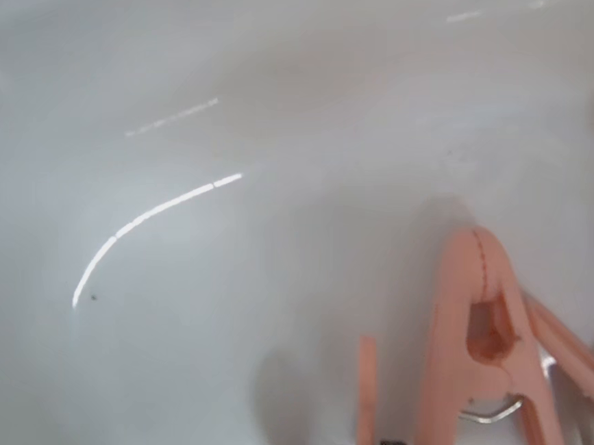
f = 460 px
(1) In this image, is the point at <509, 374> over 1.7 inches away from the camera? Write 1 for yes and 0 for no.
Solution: 1
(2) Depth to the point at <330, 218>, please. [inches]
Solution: approx. 4 inches
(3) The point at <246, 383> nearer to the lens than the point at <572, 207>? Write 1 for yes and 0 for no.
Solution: 0
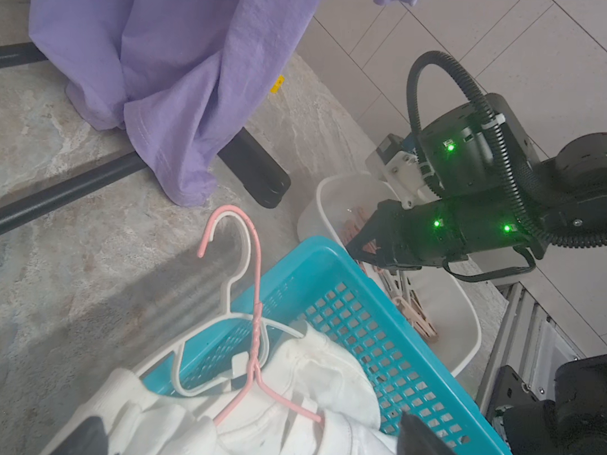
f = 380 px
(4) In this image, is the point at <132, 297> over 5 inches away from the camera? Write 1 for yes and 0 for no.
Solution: 1
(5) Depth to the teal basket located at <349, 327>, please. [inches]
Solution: approx. 14 inches
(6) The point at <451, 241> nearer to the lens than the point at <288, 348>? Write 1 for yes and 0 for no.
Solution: 0
